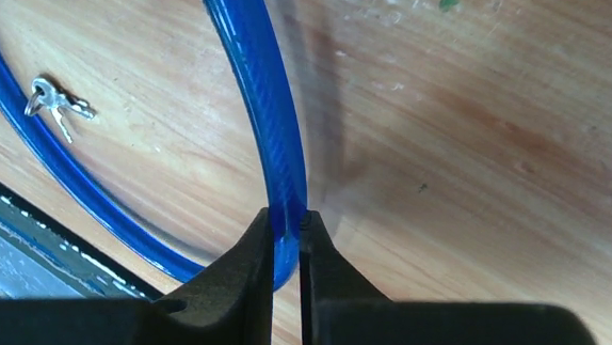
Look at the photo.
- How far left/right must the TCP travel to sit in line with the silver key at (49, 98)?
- 113 mm left
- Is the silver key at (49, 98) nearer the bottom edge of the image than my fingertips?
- no
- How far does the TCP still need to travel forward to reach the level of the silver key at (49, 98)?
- approximately 73 mm
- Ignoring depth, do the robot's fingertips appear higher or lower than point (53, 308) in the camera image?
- higher
